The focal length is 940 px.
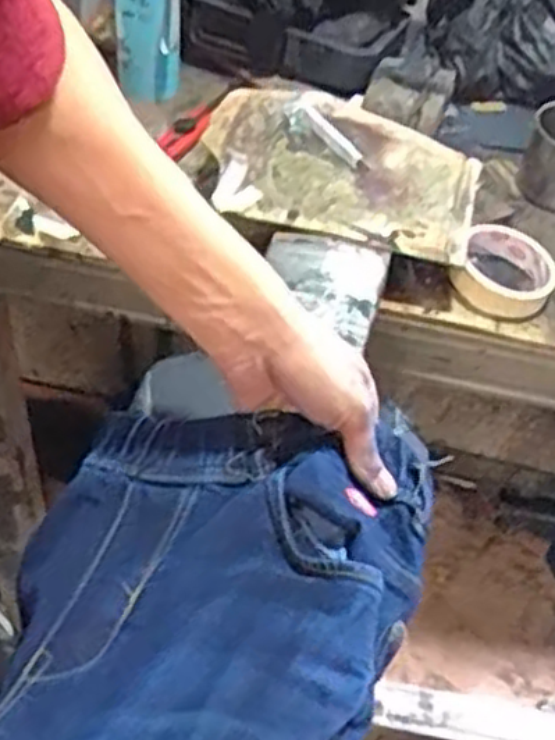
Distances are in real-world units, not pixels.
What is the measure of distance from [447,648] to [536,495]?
0.328 meters

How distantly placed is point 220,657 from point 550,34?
80.8 centimetres

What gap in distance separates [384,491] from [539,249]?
356 mm

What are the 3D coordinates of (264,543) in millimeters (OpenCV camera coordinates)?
(-7, 99, 533)

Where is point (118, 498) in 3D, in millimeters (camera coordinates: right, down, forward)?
(-97, 79, 574)

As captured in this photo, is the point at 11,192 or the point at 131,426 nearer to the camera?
the point at 131,426

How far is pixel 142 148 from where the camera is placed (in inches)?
20.37

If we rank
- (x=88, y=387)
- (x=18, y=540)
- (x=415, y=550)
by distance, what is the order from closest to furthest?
1. (x=415, y=550)
2. (x=18, y=540)
3. (x=88, y=387)

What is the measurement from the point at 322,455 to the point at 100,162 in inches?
8.06

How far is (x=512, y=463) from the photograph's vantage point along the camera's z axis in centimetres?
167.4

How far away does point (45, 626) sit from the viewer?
521mm

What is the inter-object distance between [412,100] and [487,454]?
89.0cm

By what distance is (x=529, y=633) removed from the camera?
5.060ft

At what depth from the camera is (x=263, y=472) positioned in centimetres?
55.9

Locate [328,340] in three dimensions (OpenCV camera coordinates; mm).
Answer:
(31, -18, 558)

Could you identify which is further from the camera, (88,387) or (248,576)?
(88,387)

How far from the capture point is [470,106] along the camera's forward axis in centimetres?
102.8

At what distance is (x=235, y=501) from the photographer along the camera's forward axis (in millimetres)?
553

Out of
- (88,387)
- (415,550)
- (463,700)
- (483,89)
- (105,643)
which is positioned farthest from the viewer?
(88,387)

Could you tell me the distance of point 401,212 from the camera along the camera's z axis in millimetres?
798

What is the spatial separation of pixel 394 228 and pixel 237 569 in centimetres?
36.6

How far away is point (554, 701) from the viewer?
143.1cm

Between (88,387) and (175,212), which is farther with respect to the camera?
(88,387)
